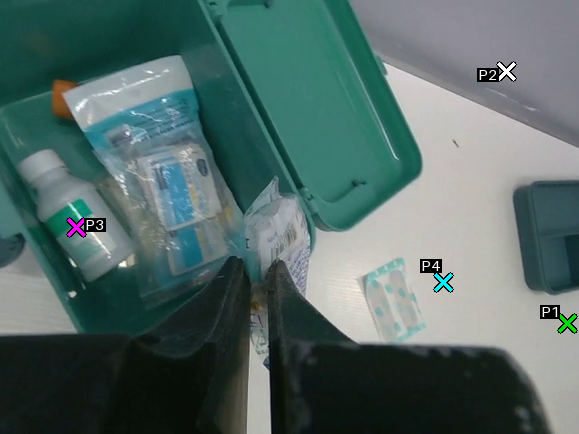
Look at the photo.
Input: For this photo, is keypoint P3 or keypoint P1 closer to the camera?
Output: keypoint P3
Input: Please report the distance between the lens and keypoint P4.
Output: approximately 487 mm
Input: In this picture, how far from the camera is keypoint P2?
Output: approximately 515 mm
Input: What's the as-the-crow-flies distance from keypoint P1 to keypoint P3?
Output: approximately 658 mm
